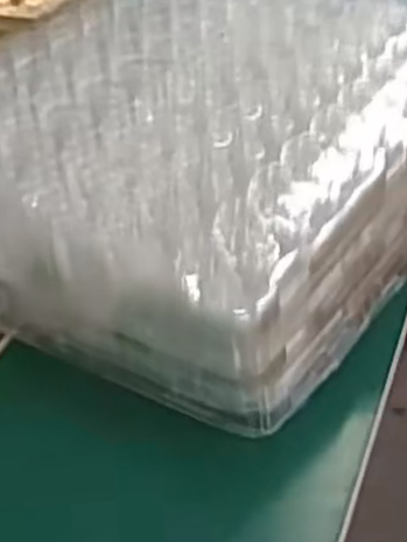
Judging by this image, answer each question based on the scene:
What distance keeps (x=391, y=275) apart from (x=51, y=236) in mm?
312

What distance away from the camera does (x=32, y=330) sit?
702mm

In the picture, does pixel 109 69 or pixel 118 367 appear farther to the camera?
pixel 109 69

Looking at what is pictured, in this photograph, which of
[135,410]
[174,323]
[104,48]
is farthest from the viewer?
[104,48]

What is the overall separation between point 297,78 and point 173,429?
0.329m

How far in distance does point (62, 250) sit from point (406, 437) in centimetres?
109.4

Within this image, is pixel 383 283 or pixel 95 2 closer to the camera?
pixel 383 283

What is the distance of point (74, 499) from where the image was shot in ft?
1.963

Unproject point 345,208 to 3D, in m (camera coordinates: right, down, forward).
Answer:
(0.101, -0.044, 0.618)

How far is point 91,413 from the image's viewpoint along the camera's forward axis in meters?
0.626

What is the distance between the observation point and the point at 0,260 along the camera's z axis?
0.648 meters

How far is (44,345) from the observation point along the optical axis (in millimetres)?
691

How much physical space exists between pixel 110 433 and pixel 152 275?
127mm

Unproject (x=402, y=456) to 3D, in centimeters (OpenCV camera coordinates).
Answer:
(35.0, 32.5, 148.4)

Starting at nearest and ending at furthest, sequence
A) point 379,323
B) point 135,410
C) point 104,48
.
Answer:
point 135,410, point 379,323, point 104,48

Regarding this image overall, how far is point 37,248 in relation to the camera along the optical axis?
24.29 inches

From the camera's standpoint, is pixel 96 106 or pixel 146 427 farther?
pixel 96 106

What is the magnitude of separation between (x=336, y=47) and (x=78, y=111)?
0.247 meters

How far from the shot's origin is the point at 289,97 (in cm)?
73.9

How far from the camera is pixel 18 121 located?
693mm

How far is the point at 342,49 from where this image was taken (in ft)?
2.610

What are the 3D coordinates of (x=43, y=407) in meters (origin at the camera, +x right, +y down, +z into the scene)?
(-0.116, 0.100, 0.624)

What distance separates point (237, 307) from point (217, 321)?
0.029 m
